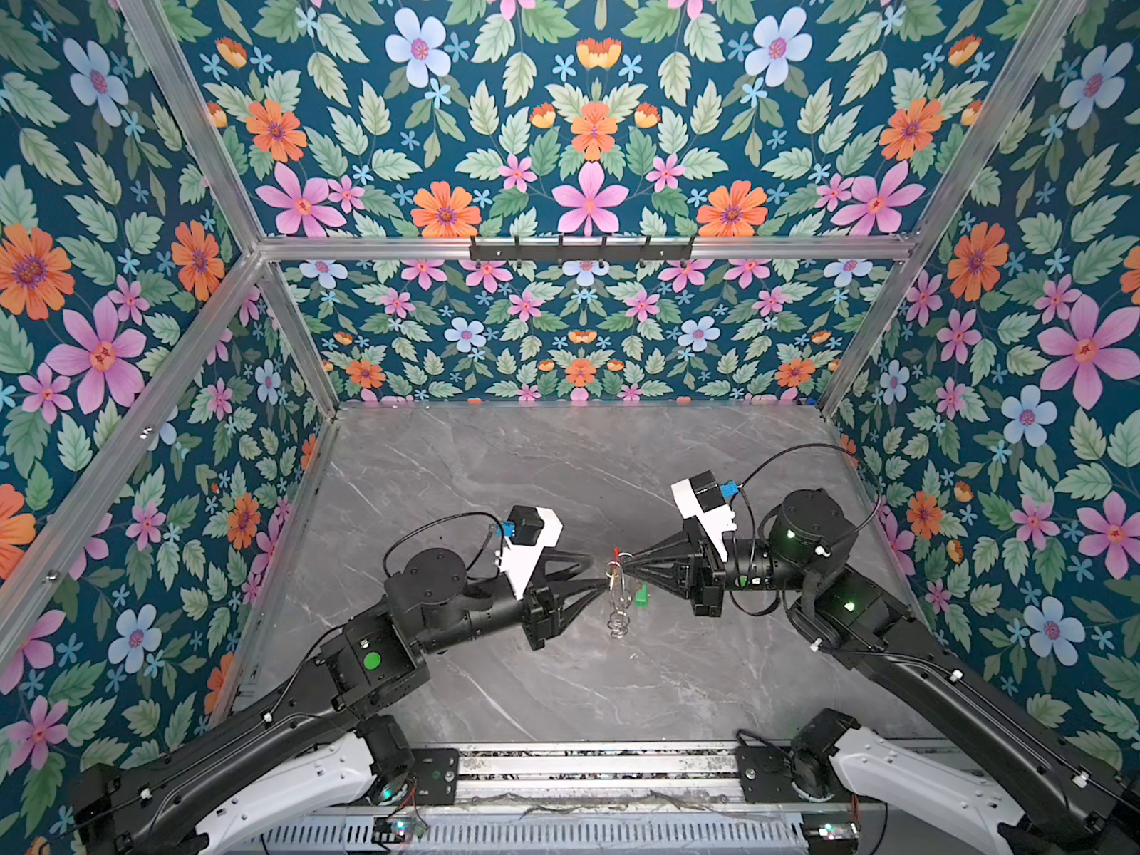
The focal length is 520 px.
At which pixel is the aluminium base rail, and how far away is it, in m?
(672, 775), 0.771 m
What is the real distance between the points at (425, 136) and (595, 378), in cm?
59.6
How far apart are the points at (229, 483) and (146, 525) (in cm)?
18.8
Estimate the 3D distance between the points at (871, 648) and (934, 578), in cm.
60.0
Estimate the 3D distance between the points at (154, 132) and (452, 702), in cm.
94.7
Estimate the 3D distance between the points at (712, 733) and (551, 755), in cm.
24.8
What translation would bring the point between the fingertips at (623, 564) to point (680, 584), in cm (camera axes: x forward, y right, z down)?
-1.4, 6.1, 1.9
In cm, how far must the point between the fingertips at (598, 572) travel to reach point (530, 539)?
12.0
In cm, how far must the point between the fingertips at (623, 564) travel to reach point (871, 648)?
24.8
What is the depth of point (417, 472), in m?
1.114
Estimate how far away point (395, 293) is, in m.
1.041
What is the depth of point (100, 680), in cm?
66.1
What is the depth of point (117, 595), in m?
0.687
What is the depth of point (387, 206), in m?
0.904
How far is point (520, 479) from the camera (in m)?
1.103
